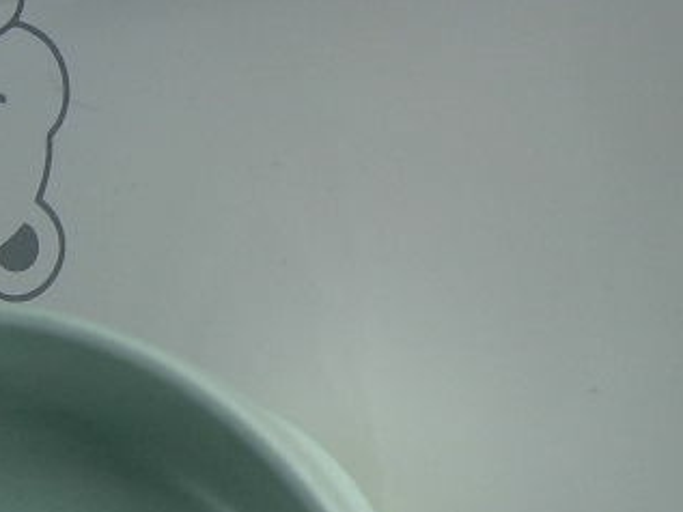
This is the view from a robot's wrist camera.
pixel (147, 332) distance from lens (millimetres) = 309
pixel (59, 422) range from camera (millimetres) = 206
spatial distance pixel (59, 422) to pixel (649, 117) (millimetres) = 169
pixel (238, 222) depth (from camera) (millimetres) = 300
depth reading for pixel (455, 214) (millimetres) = 282
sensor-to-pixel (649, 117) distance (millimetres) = 266
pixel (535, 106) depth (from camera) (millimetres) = 275
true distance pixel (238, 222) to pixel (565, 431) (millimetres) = 112
